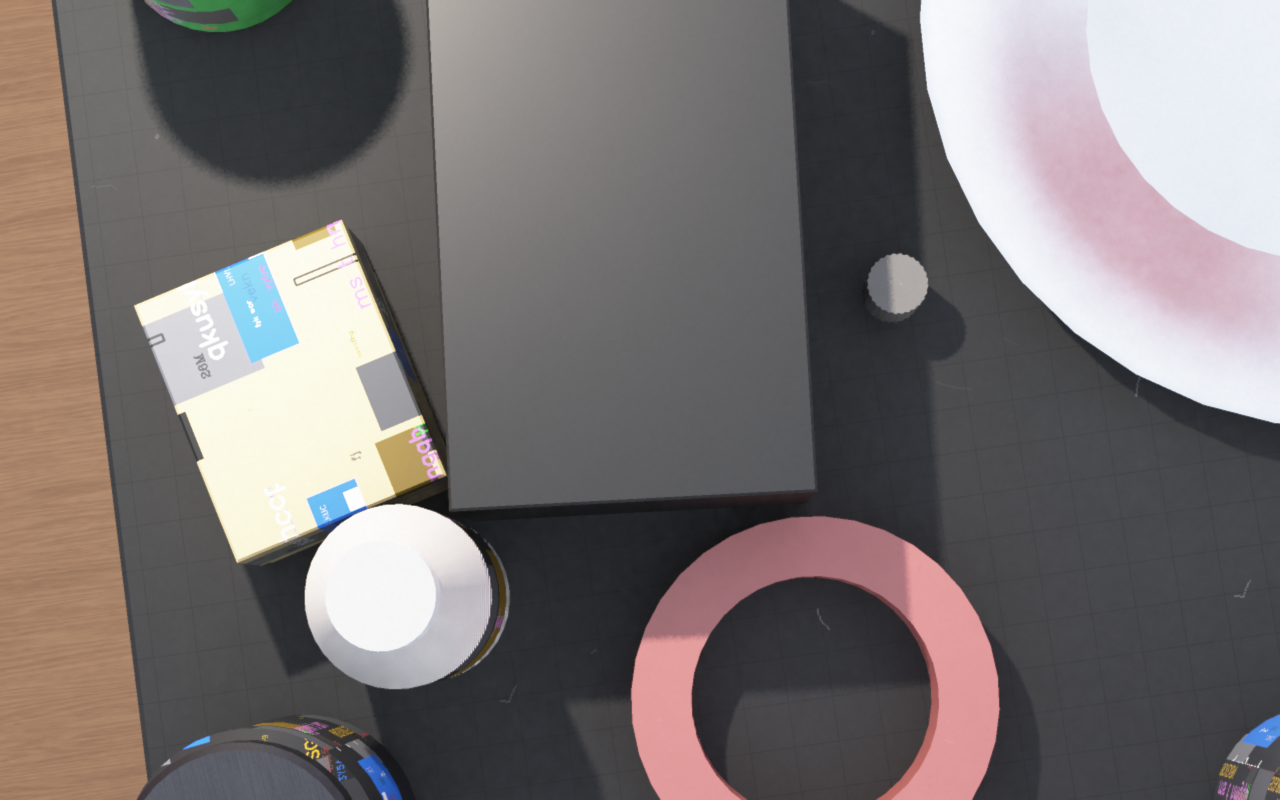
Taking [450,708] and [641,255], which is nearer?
[641,255]

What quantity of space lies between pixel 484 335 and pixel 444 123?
0.208 ft

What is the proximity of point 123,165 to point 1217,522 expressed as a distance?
0.370 meters

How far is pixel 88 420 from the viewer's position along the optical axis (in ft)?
5.141

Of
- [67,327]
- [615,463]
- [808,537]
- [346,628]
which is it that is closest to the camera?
[346,628]

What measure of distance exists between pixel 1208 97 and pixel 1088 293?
0.079 metres

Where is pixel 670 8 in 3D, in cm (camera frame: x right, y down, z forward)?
(0.9, -11.5, 71.4)

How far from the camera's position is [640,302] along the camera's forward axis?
707mm

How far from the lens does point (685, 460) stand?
70.3 cm

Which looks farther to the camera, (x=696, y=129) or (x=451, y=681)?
(x=451, y=681)

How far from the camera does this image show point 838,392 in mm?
780

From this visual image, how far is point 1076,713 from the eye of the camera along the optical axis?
0.770 metres

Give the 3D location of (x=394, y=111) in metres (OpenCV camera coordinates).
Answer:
(-0.080, -0.094, 0.791)

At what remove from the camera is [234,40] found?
79.4 centimetres

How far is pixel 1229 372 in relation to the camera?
2.490 feet

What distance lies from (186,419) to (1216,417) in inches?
12.72

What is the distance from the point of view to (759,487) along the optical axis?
70.2cm
